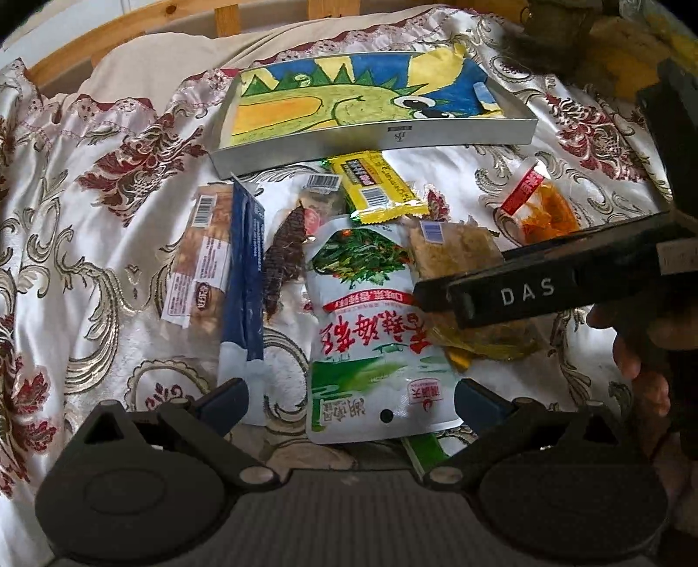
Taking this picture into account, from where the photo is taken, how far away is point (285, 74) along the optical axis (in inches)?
15.44

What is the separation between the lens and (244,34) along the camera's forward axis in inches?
16.20

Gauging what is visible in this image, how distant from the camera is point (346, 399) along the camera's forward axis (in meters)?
0.173

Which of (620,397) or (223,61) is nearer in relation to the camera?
(620,397)

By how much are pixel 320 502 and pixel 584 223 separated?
346 millimetres

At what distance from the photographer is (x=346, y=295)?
7.76 inches

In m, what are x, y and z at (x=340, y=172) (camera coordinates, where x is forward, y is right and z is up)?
(0.258, -0.010, 0.110)

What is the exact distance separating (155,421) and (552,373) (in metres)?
0.218

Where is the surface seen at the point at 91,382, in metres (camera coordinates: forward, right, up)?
(0.144, -0.158, -0.048)

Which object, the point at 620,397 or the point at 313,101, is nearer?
the point at 620,397

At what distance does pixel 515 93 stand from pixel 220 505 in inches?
22.06

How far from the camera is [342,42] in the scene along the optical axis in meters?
0.430

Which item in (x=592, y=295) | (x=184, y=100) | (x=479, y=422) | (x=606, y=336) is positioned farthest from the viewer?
(x=184, y=100)

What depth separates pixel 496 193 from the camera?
0.912ft

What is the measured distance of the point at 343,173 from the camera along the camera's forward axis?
25.6 centimetres

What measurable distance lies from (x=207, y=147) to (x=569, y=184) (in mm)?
410

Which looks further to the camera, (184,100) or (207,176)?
(184,100)

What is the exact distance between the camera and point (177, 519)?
0.134ft

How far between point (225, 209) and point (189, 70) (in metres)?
0.391

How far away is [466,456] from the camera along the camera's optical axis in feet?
0.216

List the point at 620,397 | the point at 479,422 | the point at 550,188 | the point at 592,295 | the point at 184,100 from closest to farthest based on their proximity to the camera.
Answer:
the point at 592,295 → the point at 479,422 → the point at 620,397 → the point at 550,188 → the point at 184,100

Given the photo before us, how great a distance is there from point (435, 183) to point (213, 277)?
0.687 feet

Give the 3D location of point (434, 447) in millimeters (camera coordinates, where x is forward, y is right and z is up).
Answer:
(161, 45, -80)
